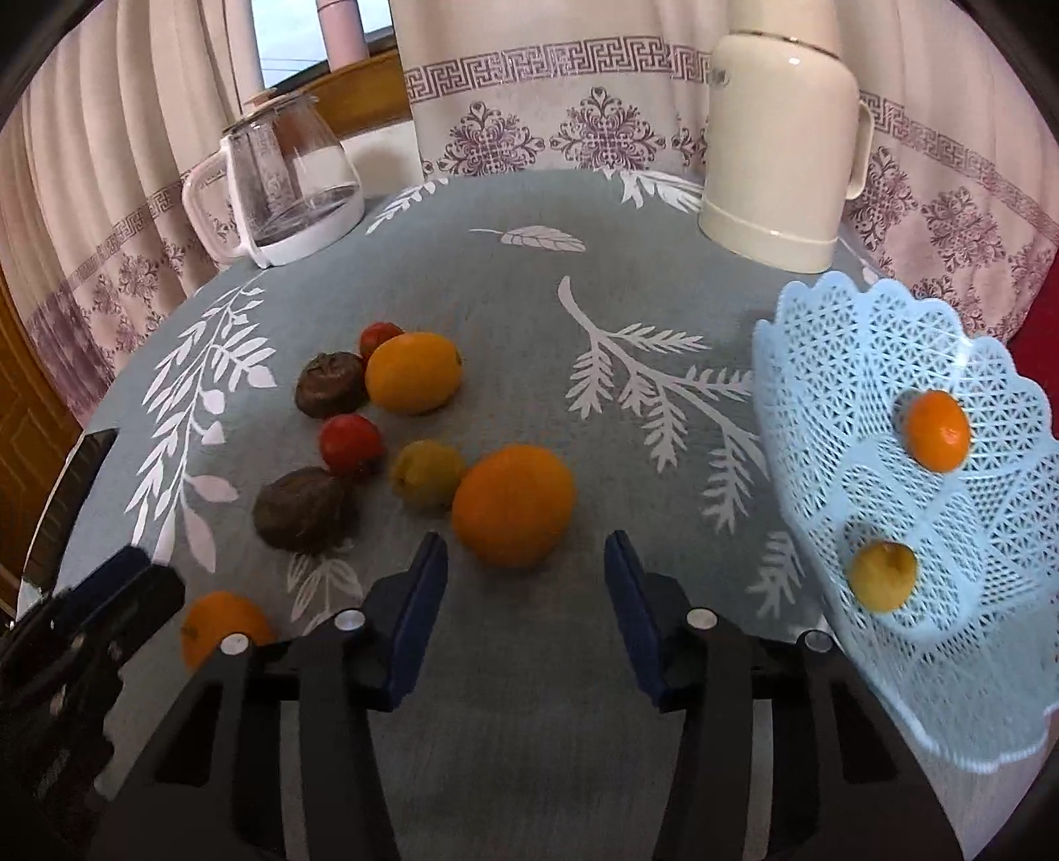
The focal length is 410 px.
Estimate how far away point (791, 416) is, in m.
0.128
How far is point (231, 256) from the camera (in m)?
0.334
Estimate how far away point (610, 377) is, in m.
0.184
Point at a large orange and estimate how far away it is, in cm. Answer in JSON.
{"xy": [513, 505], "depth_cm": 11.9}
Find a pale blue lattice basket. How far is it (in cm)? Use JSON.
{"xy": [861, 371], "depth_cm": 14.8}
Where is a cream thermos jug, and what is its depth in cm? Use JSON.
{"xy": [782, 140], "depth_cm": 18.0}
